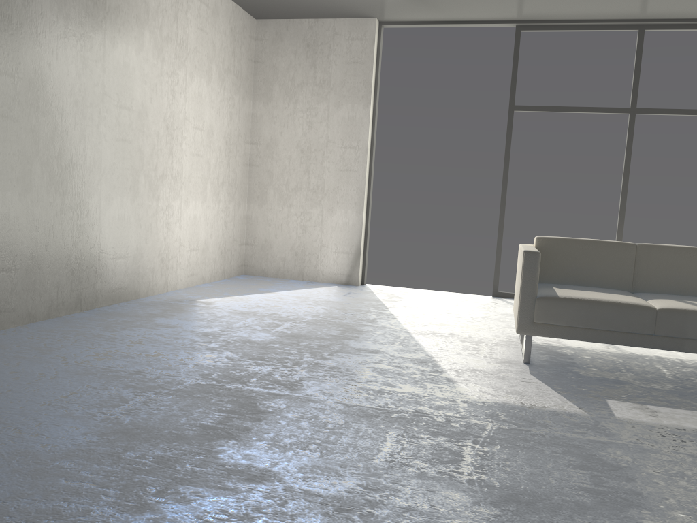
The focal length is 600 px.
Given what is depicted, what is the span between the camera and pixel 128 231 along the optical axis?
13.6ft

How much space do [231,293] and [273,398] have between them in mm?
2616

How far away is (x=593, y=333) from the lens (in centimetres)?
306

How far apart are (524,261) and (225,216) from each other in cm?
323

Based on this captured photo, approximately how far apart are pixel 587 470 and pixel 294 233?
4352mm

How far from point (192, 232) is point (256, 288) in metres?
0.71

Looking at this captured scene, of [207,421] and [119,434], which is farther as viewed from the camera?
[207,421]

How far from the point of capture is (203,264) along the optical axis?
17.2ft

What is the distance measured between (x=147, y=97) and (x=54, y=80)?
91 cm

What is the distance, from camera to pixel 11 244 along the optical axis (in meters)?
3.16

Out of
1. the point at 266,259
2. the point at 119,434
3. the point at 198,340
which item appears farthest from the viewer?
the point at 266,259

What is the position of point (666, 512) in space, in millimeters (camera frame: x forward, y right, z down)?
(1621, 852, 673)

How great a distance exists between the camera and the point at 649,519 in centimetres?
157

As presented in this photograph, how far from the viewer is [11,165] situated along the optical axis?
3.12 meters

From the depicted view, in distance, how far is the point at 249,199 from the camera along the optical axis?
6013 millimetres

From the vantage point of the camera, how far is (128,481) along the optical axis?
62.8 inches

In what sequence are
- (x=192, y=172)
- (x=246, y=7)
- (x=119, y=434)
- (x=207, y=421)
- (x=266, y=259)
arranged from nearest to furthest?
(x=119, y=434) < (x=207, y=421) < (x=192, y=172) < (x=246, y=7) < (x=266, y=259)

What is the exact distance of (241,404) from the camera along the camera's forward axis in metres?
2.25

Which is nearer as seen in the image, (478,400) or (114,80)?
(478,400)

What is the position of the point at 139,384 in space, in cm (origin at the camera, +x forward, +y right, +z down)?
(241, -84, 49)

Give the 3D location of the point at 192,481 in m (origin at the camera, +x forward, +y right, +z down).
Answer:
(1.62, -0.42, 0.59)

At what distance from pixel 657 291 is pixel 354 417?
7.38 ft

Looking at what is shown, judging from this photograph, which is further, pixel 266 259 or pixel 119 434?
pixel 266 259
